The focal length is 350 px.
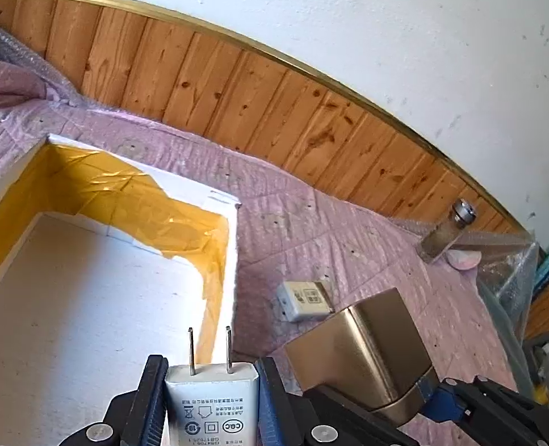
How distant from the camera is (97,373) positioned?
27.4 cm

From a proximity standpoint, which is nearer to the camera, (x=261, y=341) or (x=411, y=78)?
(x=261, y=341)

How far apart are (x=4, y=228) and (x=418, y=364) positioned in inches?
13.80

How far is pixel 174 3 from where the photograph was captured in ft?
1.729

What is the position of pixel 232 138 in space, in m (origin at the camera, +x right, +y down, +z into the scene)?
(-0.083, -0.178, 0.715)

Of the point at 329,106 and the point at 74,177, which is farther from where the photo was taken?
the point at 329,106

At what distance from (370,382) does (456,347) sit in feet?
2.160

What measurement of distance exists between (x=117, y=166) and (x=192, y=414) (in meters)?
0.300

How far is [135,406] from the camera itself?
78 mm

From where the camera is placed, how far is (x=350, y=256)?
65.2 centimetres

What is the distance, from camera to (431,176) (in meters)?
0.816

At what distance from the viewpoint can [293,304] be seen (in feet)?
1.466

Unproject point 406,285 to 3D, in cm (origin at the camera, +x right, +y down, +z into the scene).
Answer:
(28.1, 12.0, 69.6)

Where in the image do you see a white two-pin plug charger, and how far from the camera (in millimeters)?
(213, 425), 98 millimeters

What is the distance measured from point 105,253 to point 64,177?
0.104 metres

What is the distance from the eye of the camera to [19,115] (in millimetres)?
480

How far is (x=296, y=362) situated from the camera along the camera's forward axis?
0.148 metres

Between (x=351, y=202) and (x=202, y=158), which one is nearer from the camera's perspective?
(x=202, y=158)
